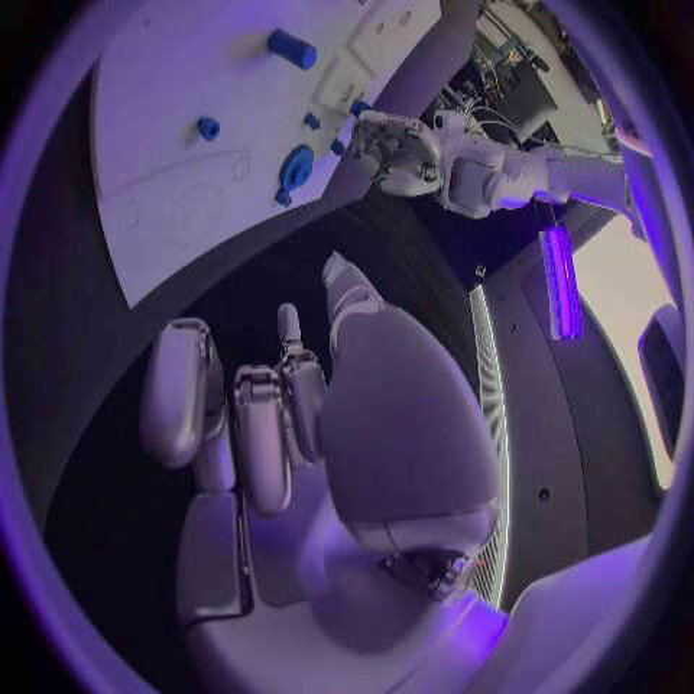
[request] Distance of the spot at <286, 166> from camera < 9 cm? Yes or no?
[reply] no
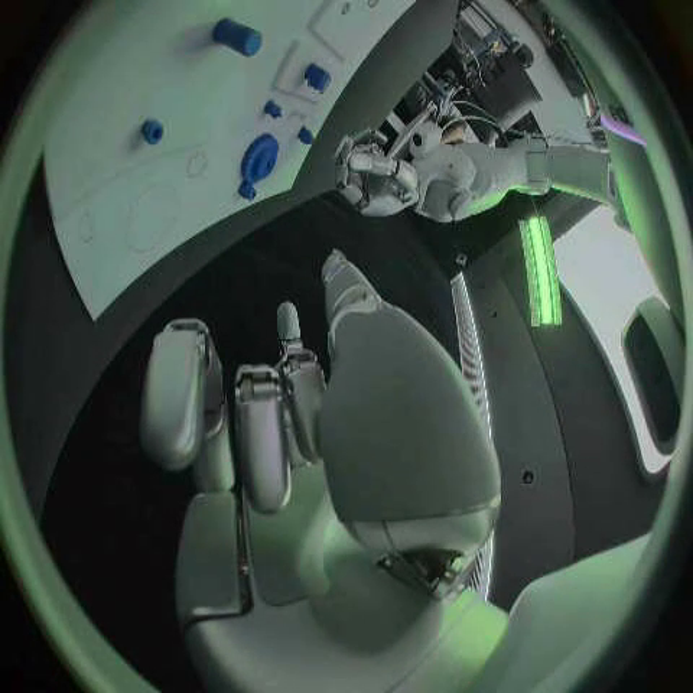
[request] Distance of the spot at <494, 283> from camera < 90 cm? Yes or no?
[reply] no
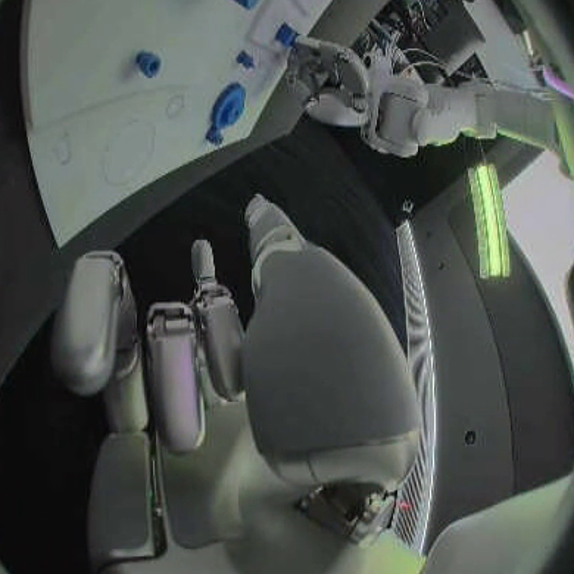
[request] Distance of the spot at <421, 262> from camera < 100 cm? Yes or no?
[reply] no
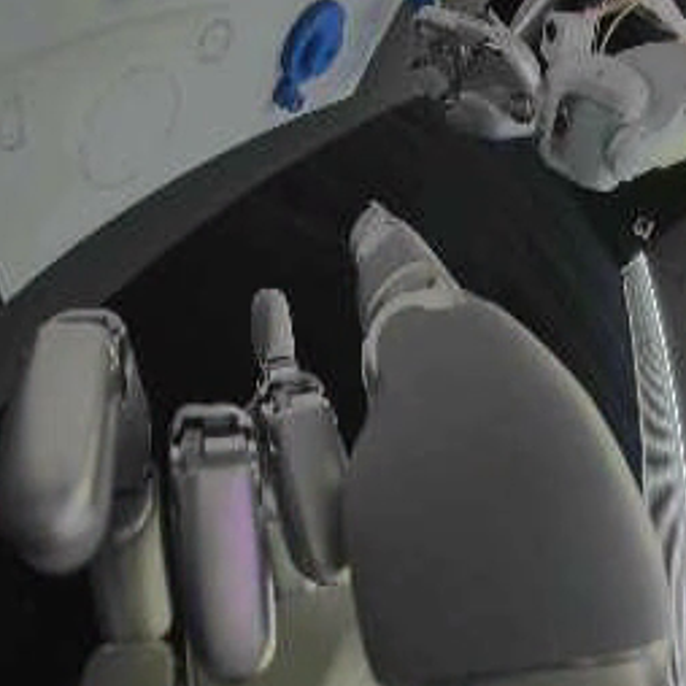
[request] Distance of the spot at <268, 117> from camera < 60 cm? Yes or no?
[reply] yes
